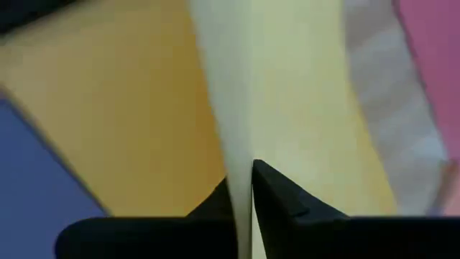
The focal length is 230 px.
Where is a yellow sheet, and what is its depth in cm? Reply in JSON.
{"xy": [104, 80], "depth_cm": 16.1}
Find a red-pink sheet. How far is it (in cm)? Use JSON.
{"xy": [430, 16], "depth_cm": 24.4}
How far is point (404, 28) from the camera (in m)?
0.24
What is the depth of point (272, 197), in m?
0.07
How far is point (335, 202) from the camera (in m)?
0.24
